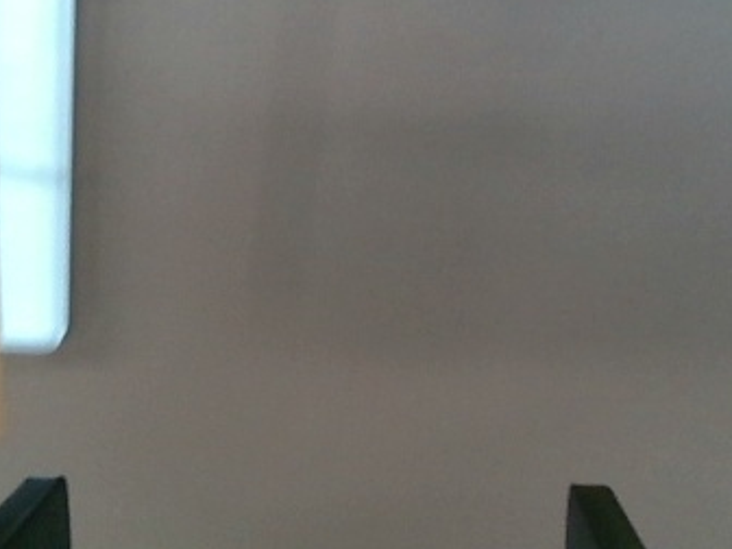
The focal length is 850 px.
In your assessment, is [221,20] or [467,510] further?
[467,510]

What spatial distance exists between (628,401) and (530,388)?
0.081 metres

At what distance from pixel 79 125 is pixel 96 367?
158mm

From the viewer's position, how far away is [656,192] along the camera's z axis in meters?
0.551

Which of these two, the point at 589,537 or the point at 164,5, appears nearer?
the point at 589,537

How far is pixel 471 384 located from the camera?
595mm

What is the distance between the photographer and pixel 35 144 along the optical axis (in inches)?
18.23

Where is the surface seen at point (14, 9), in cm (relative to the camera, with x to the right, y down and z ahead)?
(-18.3, -13.7, 42.9)

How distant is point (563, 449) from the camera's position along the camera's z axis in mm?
638

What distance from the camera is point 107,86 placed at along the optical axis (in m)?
0.457

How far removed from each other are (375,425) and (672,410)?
8.96 inches

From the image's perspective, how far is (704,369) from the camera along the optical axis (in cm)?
62.8

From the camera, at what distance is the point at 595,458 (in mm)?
648

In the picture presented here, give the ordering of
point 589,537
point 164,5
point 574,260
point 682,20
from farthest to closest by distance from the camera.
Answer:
1. point 574,260
2. point 682,20
3. point 164,5
4. point 589,537

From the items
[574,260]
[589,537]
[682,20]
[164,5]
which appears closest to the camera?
[589,537]

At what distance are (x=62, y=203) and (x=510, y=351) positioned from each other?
0.308 meters

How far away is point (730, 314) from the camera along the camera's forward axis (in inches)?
23.96

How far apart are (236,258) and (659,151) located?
0.277 meters

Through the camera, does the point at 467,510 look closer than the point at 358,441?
No

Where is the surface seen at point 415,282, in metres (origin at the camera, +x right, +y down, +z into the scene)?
(0.032, 0.004, 0.548)

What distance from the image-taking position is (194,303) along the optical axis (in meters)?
0.527

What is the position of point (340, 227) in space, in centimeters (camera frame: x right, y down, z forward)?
(-1.5, -2.9, 52.1)

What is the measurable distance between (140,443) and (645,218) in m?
0.366
